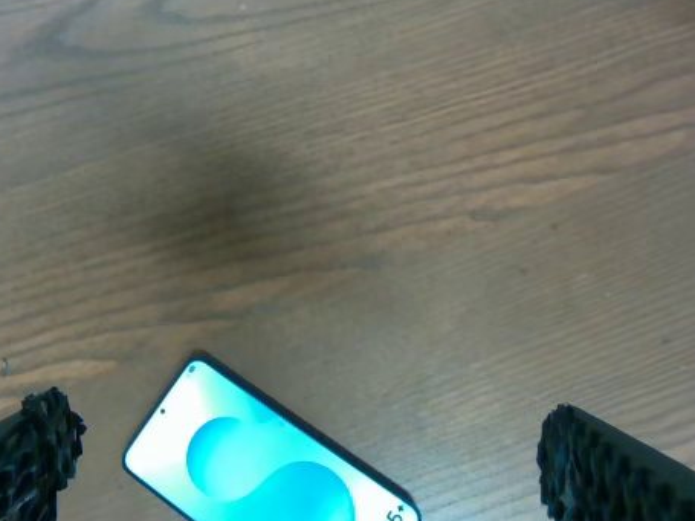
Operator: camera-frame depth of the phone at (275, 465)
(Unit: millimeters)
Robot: 273 mm
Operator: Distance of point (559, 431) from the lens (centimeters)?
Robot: 9.6 cm
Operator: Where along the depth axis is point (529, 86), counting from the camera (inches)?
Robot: 14.3 in
